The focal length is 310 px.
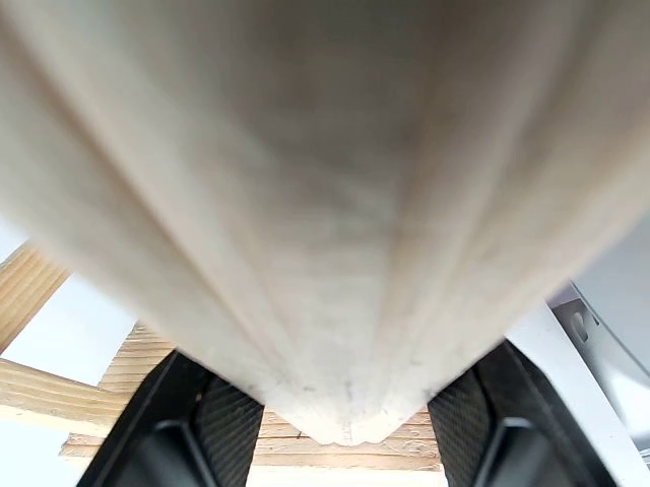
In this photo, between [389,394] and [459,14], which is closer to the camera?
[459,14]

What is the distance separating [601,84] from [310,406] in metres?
0.075

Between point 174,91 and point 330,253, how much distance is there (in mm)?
27

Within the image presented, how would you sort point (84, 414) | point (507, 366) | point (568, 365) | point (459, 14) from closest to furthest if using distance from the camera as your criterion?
point (459, 14), point (507, 366), point (84, 414), point (568, 365)

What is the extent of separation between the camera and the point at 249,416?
0.235 feet

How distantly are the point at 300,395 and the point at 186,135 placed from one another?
56mm

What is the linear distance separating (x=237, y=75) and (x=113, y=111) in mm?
16

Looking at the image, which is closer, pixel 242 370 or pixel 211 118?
pixel 211 118

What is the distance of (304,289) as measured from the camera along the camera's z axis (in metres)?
0.049

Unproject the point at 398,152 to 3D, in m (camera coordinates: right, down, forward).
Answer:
(0.008, -0.013, 0.037)

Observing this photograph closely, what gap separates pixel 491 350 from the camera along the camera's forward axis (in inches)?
2.45

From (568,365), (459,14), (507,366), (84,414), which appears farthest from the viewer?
(568,365)

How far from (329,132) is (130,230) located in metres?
0.032

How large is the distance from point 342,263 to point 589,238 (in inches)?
1.49

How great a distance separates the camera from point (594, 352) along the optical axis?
216mm

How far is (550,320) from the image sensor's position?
246 millimetres

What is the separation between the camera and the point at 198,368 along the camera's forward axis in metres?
0.061

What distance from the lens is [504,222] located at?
0.142 feet

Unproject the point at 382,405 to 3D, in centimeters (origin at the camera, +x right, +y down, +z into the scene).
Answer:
(1.1, 3.3, 7.2)

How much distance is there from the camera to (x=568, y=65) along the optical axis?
1.30 inches

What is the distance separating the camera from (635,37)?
31mm

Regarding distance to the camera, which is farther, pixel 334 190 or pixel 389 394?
pixel 389 394

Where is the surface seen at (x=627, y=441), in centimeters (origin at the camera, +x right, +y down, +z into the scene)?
(17.7, 10.8, 18.2)
